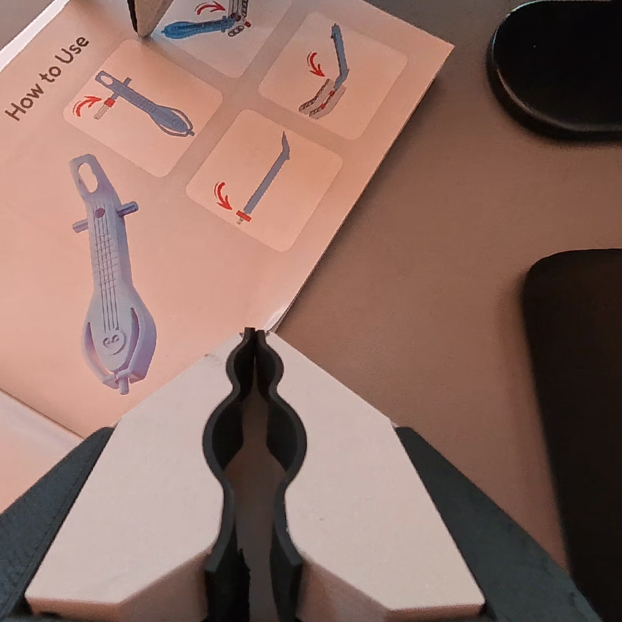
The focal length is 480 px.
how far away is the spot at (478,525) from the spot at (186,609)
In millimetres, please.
Somewhere around 46 millimetres.

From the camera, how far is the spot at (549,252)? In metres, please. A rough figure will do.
The camera is 0.20 metres from the spot at (549,252).

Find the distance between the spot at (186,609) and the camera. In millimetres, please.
Its depth is about 62 millimetres.

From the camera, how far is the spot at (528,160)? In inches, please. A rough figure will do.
It's 8 inches away.

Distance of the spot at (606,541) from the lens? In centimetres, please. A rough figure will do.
Looks like 15 centimetres.

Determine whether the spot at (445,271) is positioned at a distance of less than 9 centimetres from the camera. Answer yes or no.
No

